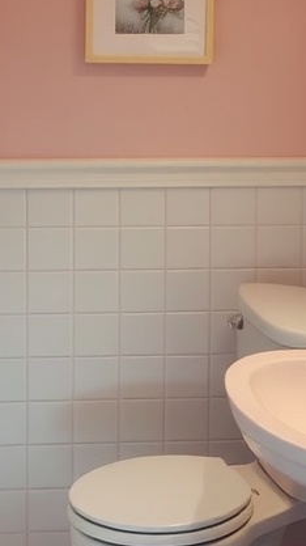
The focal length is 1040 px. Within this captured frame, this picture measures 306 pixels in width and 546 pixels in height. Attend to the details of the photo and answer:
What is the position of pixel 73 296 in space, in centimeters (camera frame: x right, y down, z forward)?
(-21, 6, 273)

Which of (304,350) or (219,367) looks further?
(219,367)

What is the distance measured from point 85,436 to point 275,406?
3.01 feet

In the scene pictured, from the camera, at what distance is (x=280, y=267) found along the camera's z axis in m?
2.77

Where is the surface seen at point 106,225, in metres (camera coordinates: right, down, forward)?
(-0.12, -0.12, 2.71)

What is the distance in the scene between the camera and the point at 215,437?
2.82 m

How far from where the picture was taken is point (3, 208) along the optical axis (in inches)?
105

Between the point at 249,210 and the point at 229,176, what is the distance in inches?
4.2

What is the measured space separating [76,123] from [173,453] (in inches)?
35.7

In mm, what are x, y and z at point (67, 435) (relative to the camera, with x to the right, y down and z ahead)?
(-224, 420, 2789)

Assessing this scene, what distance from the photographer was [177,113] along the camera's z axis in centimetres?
270

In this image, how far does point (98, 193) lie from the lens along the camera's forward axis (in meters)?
2.69

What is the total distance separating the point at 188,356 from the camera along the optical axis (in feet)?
9.14

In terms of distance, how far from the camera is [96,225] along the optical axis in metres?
2.70

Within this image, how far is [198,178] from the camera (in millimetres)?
2702

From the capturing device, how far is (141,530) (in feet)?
7.02

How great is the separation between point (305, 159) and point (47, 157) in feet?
2.22

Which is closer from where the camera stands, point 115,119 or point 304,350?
point 304,350

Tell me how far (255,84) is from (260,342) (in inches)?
27.0

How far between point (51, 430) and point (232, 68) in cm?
106
